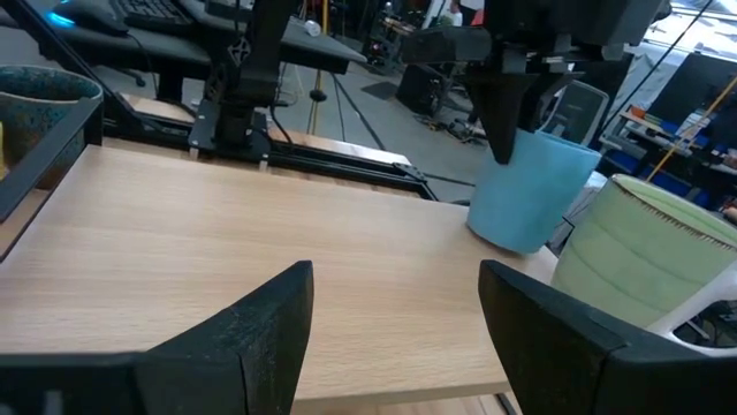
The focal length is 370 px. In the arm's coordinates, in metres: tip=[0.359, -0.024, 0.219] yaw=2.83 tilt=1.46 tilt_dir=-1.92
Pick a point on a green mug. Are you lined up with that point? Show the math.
Green mug: at (645, 259)
Where the gripper would land if it went straight down: below the image
Error right in the image: about 0.169 m
Error up in the image: about 0.094 m
Image right, in the arm's axes = (cos(yaw), sin(yaw)) = (cos(2.83), sin(2.83)) = (-0.952, 0.307)
Image up, in the arm's axes = (-sin(yaw), cos(yaw)) = (-0.307, -0.952)
Move = error right * image right + error up * image up = 0.169 * (-0.952, 0.307) + 0.094 * (-0.307, -0.952) = (-0.190, -0.038) m
Goal = tip + move = (0.359, -0.024) + (-0.190, -0.038) = (0.169, -0.062) m
Length of the move = sqrt((-0.190)^2 + (-0.038)^2) = 0.194 m
Lined up (within 0.02 m)? 0.194 >= 0.02, so no
